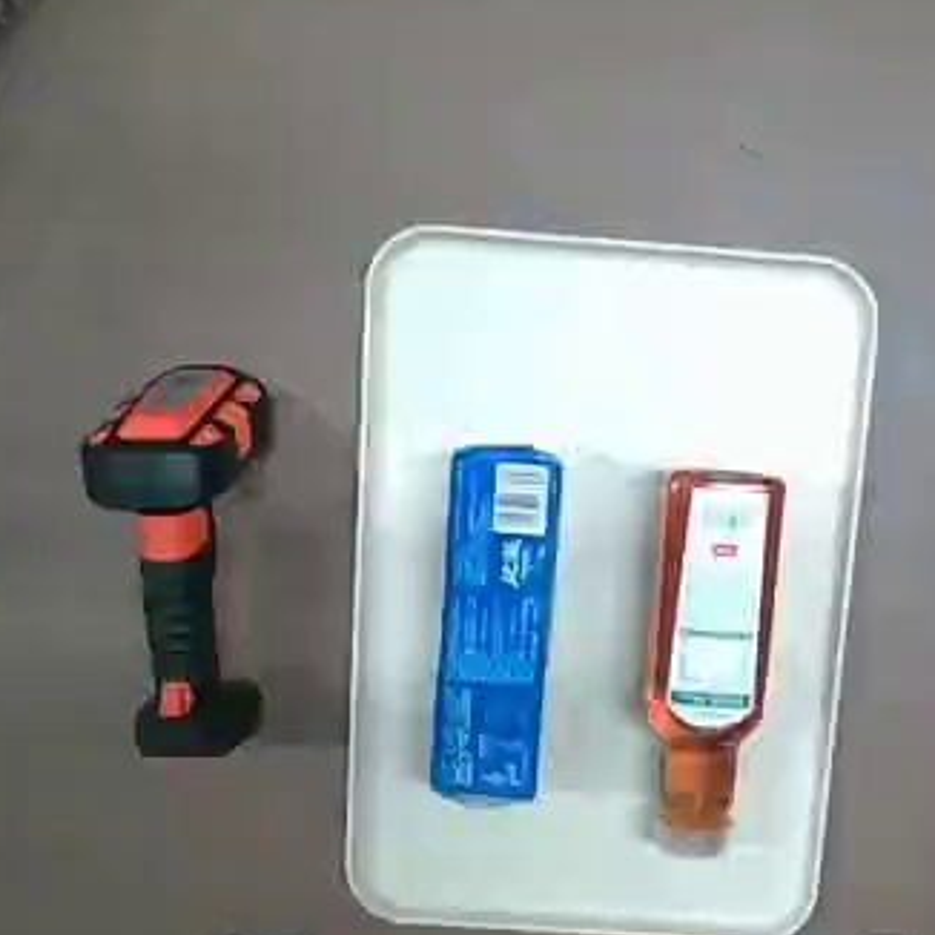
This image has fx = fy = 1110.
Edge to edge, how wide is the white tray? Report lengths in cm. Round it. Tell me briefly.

In reality, the white tray is 26 cm wide.

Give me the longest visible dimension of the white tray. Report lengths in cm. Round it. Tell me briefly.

The actual length of the white tray is close to 38 cm.

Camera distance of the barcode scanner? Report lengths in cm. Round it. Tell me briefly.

The barcode scanner appears at a camera distance of 50 cm.

